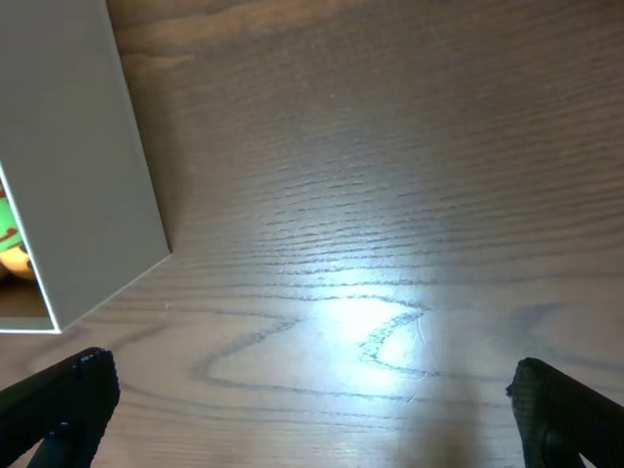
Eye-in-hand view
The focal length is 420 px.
* **farther one between the surface at (x=541, y=59) and the surface at (x=239, y=350):** The surface at (x=239, y=350).
* **point-to-point distance the surface at (x=37, y=111)–the surface at (x=135, y=74):** 8 cm.
* **the surface at (x=135, y=74) depth:** 26 cm.
